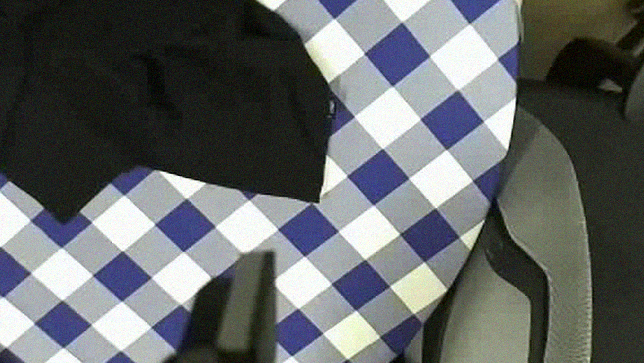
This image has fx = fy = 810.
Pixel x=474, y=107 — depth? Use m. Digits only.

0.728

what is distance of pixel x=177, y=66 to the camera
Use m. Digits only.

0.702

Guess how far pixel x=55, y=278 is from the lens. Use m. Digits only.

0.804

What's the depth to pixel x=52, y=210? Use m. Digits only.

0.763

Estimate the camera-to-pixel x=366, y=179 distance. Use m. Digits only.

0.757

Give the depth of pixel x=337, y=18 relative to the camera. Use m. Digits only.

0.700

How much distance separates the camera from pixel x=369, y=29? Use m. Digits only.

0.703

